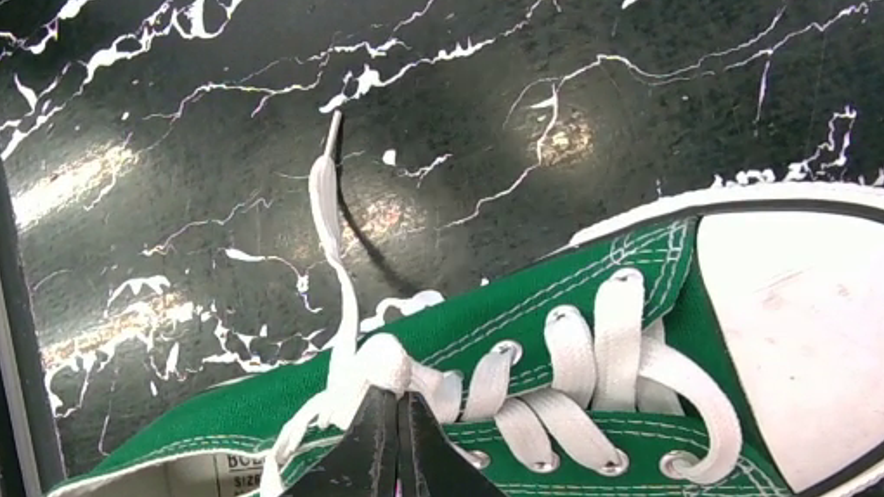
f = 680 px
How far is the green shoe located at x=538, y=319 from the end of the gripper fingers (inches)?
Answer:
approx. 2.0 inches
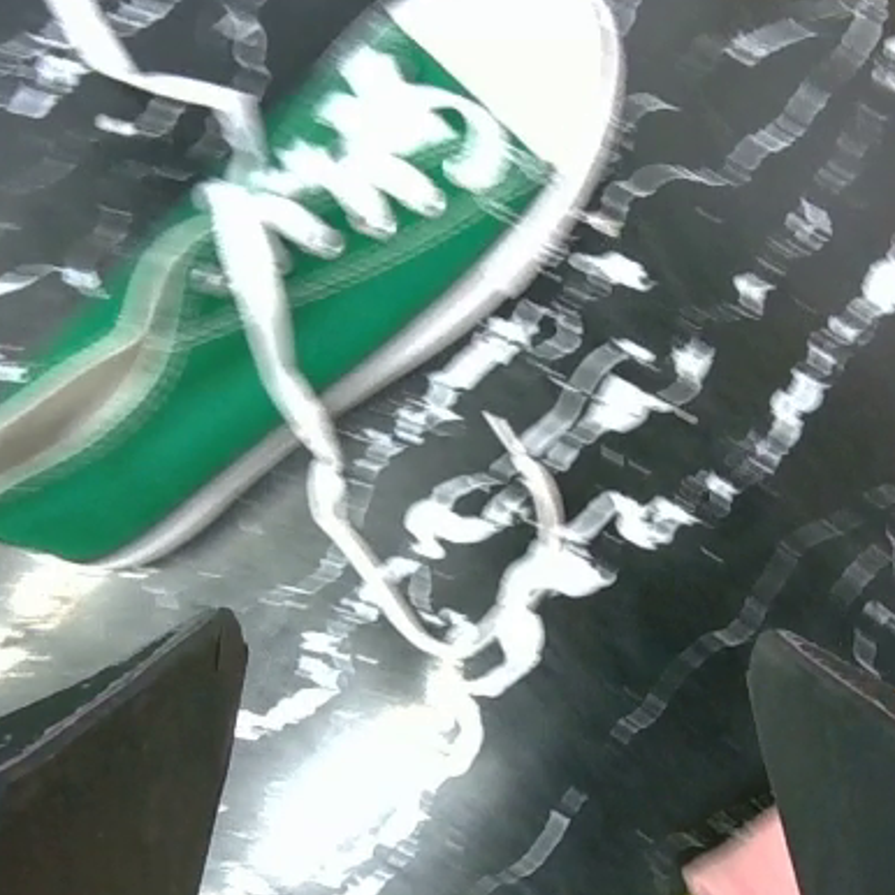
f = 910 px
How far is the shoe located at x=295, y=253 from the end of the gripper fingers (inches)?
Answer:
approx. 6.7 inches
